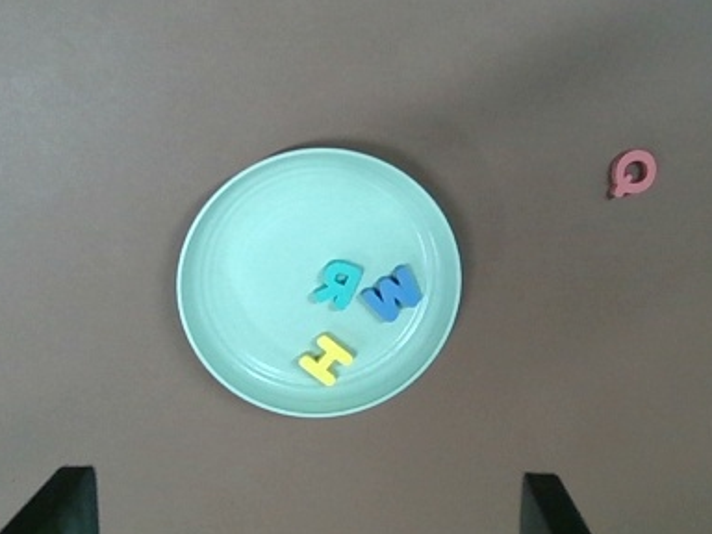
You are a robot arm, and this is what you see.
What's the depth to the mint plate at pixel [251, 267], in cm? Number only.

51.7

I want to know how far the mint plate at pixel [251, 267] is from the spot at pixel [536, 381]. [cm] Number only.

24.6

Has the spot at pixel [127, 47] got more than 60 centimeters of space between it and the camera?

no

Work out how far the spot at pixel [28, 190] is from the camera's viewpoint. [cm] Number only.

48.4

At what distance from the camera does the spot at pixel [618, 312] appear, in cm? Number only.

57.0

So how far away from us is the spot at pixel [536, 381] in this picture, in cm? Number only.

57.9

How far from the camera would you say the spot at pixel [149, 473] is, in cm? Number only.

55.9

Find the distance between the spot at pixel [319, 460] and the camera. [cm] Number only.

57.5

